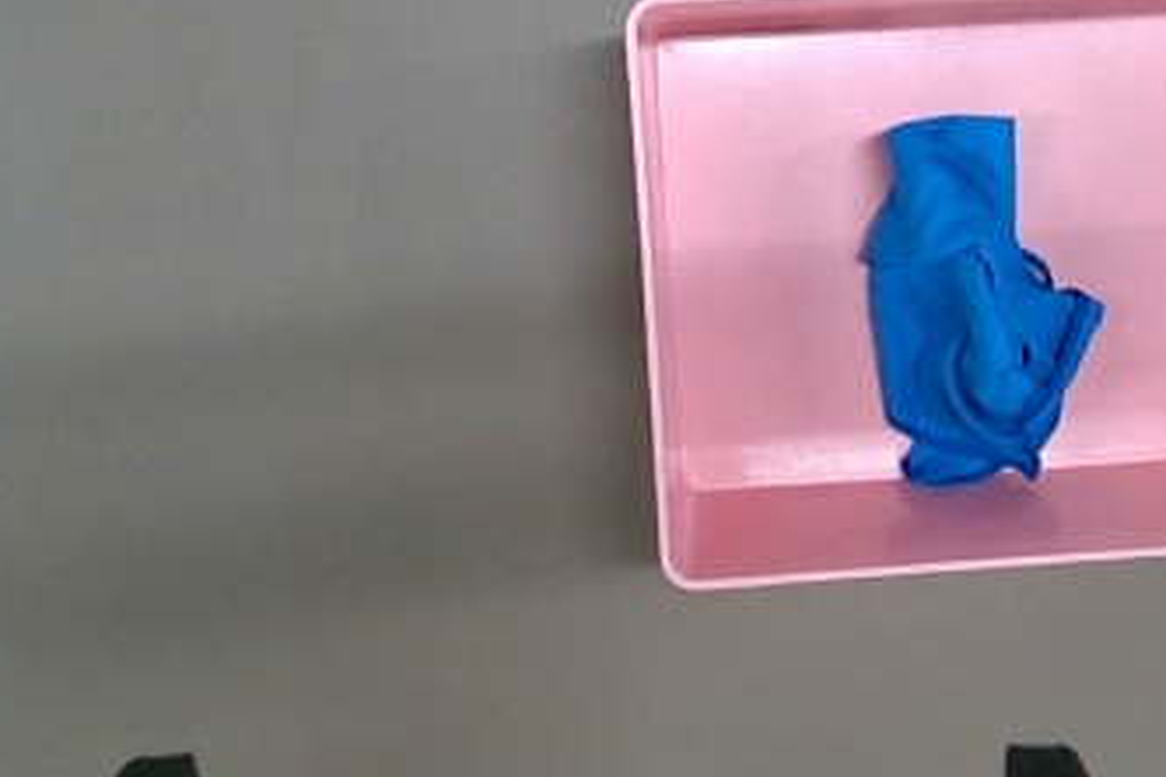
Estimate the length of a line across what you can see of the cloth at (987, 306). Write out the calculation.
True size ≈ 15.9 cm
Opposite edges: (967, 117), (1005, 465)
Size in pixels = √((1005 − 967)² + (465 − 117)²) = 350 px
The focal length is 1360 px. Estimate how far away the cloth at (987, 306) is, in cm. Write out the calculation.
Distance from the camera = focal length × true size / size in pixels = 1360 × 15.9 / 350 = 61.8 cm
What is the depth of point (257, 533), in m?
0.64
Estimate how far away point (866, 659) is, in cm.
65.8
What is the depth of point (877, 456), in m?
0.65
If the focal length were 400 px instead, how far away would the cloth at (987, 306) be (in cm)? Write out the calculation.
Distance from the camera = focal length × true size / size in pixels = 400 × 15.9 / 350 = 18.2 cm
